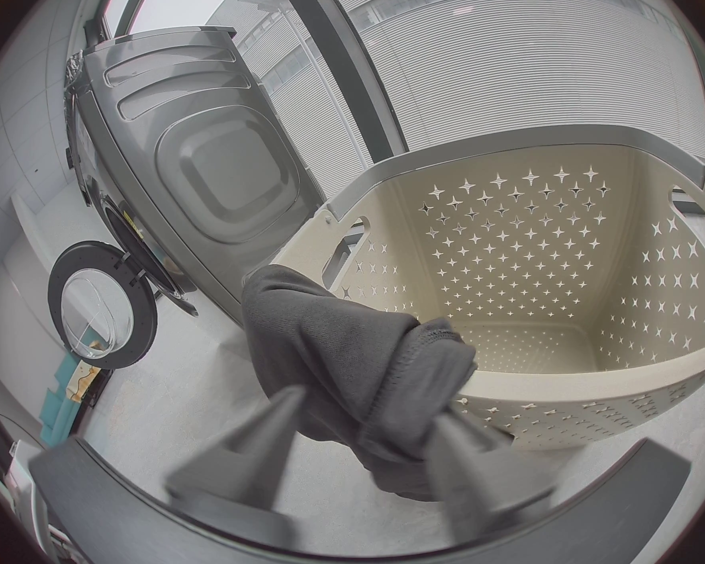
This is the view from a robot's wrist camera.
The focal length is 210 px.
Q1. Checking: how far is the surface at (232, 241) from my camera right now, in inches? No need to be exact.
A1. 13 inches

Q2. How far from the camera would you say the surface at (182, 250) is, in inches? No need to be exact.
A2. 10 inches

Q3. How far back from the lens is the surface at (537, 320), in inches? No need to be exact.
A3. 12 inches

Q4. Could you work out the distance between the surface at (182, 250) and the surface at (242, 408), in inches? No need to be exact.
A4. 19 inches

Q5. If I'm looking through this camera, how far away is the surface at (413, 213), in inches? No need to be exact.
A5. 11 inches

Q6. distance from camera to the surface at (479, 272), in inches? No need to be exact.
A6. 12 inches

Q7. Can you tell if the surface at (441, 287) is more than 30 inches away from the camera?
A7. no

